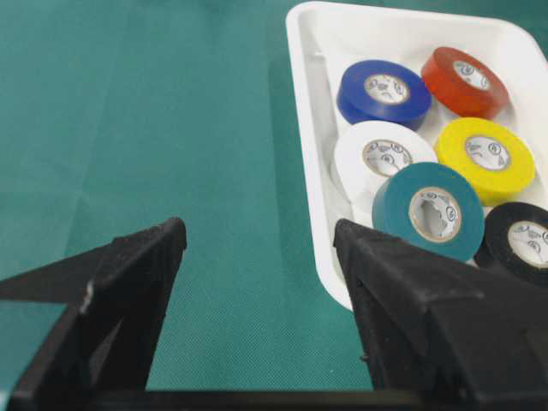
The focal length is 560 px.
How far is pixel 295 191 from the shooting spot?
0.394 metres

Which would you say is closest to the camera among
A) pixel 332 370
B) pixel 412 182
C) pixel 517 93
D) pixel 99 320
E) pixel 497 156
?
pixel 99 320

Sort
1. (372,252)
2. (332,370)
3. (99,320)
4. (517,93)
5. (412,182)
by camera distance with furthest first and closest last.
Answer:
(517,93)
(412,182)
(332,370)
(372,252)
(99,320)

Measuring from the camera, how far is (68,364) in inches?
3.27

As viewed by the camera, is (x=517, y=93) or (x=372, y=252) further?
(x=517, y=93)

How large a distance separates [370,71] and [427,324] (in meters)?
0.389

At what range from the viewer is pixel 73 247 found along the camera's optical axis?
13.45 inches

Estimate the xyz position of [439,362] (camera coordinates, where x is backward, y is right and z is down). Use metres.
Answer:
(-0.087, 0.026, 0.023)

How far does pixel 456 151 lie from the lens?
409mm

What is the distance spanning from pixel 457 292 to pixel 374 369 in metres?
0.037

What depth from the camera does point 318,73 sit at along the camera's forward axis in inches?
18.66

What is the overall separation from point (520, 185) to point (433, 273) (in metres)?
0.330

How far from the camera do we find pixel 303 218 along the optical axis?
0.380 metres

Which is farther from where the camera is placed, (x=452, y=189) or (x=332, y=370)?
(x=452, y=189)

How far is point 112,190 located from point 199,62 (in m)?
0.151

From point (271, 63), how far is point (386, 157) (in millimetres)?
136

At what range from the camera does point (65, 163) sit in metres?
0.381

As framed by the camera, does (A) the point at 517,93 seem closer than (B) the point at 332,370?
No

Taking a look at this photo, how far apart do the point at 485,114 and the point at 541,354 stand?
0.402 m

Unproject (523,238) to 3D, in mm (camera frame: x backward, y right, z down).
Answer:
(-381, 173, 17)

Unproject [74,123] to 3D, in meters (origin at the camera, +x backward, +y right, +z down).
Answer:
(-0.405, -0.143, -0.066)

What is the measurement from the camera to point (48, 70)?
43.5 cm

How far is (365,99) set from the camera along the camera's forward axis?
1.415ft
